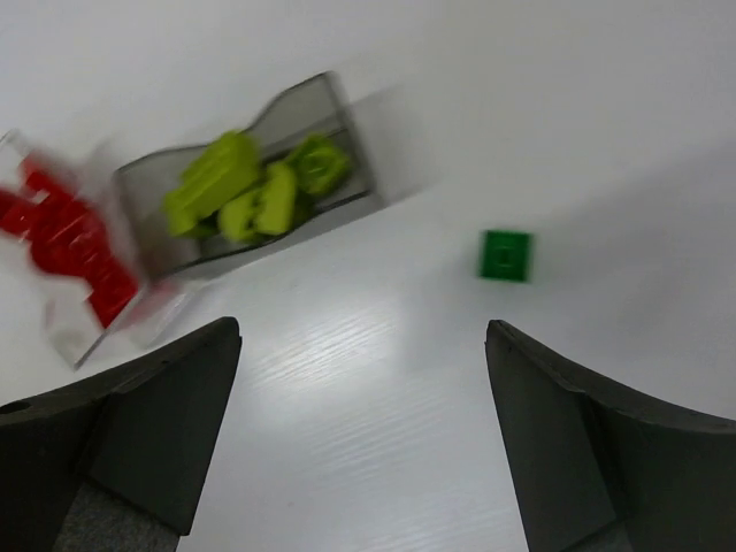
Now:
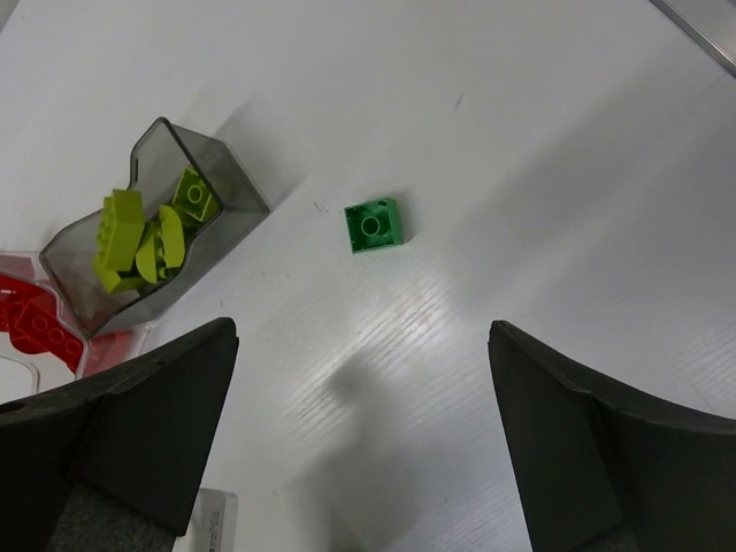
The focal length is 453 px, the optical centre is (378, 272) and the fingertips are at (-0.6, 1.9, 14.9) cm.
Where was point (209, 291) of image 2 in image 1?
[281, 269]
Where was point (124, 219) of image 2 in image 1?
[240, 167]
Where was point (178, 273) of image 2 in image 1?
[274, 241]
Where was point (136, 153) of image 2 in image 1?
[277, 100]
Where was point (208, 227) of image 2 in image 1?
[340, 206]
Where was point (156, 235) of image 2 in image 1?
[254, 192]
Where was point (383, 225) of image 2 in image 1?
[514, 260]
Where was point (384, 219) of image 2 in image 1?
[518, 254]
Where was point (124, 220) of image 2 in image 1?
[239, 168]
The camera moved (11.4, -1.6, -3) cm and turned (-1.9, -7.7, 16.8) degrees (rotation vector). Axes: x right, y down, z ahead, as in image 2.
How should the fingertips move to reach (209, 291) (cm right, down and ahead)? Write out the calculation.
Same point in image 1: (281, 269)
Lens distortion: small
With the camera's turn undone = (281, 269) rotated by (1.9, 7.7, -16.8) degrees = (343, 273)
Shift in x = 343 − 209 = 134 px
Pixels from centre = 343 − 378 = -35 px
Depth = (focal length × move right − pixels from centre × move ahead) / shift = (453 × 11.4 − (-35) × (-3)) / 134 = (5164.2 − 105) / 134 = 5059.2 / 134 = 37.8 cm
Right of the camera = (x − centre x) × depth / focal length = (209 − 378) × 37.8 / 453 = -14.1 cm
Down from the camera = (y − centre y) × depth / focal length = (291 − 272) × 37.8 / 453 = 1.6 cm
Offset = (right, down, depth) − fingertips = (-14.1, 1.6, 37.8) − (-0.6, 1.9, 14.9) = (-13.5, -0.3, 22.9) cm
Between the fingers? no
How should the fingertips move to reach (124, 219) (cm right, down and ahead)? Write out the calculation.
Same point in image 1: (240, 167)
Lens distortion: small
With the camera's turn undone = (240, 167) rotated by (1.9, 7.7, -16.8) degrees = (277, 190)
Shift in x = 277 − 124 = 153 px
Pixels from centre = 277 − 378 = -101 px
Depth = (focal length × move right − pixels from centre × move ahead) / shift = (453 × 11.4 − (-101) × (-3)) / 153 = (5164.2 − 303) / 153 = 4861.2 / 153 = 31.8 cm
Right of the camera ≈ -18.0 cm
Down from the camera ≈ -3.8 cm
Offset = (right, down, depth) − fingertips = (-18.0, -3.8, 31.8) − (-0.6, 1.9, 14.9) = (-17.4, -5.7, 16.9) cm
Between the fingers? no
